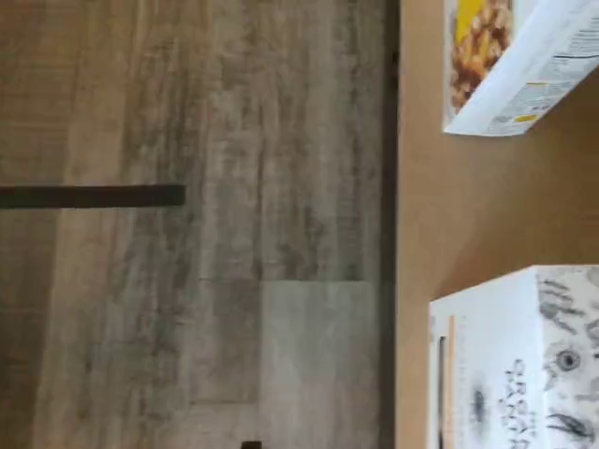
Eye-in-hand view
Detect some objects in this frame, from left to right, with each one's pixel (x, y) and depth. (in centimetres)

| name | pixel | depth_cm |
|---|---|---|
| white food box | [507, 63] | 30.8 |
| white food box | [514, 358] | 23.2 |

